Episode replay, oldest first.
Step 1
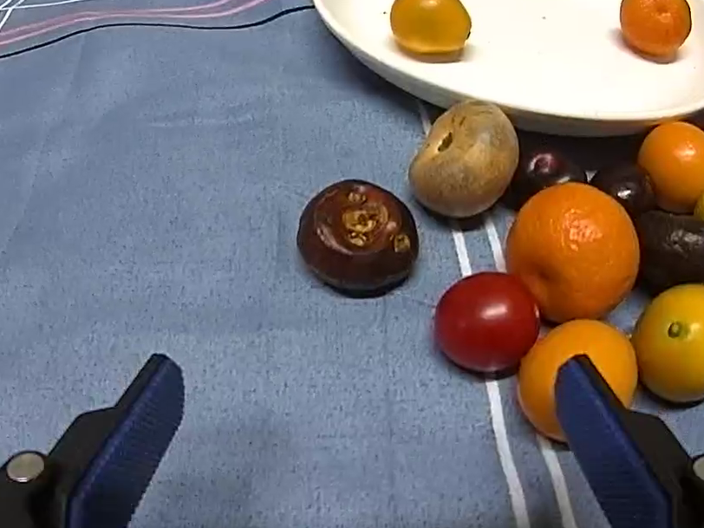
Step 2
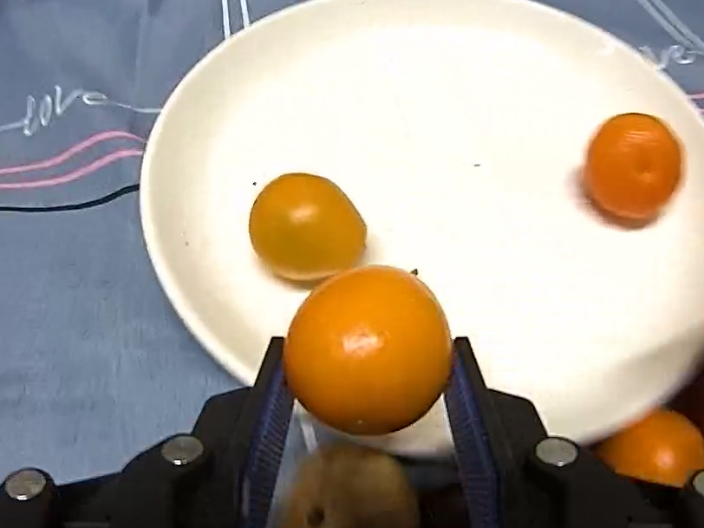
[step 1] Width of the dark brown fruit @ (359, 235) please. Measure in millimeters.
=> ~42 mm
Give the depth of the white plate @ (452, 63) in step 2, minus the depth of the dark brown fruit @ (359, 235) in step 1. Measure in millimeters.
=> 104 mm
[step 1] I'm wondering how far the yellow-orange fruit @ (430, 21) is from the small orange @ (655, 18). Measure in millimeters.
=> ~134 mm
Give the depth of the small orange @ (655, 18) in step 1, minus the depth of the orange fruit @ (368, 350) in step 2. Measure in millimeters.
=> 159 mm
